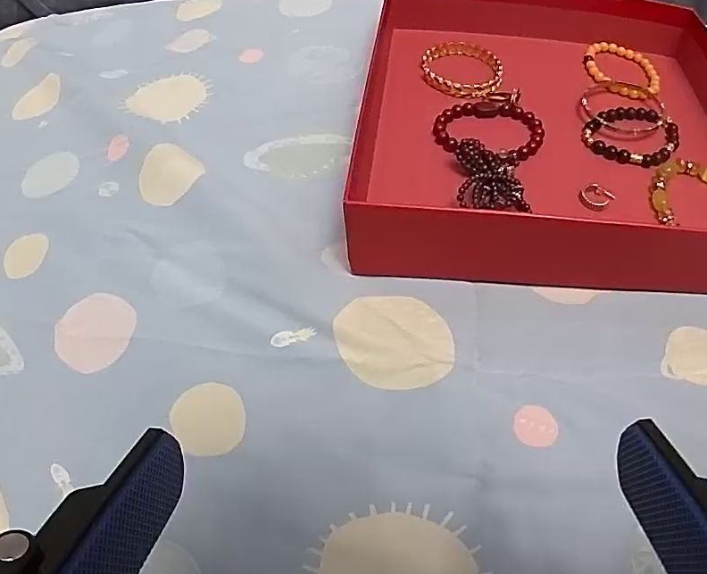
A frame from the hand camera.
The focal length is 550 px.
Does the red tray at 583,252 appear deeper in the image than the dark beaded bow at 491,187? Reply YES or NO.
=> NO
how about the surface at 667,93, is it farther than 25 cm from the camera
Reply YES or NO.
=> YES
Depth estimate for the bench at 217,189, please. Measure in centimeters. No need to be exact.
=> 30 cm
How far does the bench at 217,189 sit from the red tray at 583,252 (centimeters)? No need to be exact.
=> 20 cm
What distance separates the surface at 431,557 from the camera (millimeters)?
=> 189 mm
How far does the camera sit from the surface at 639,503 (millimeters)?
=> 95 mm
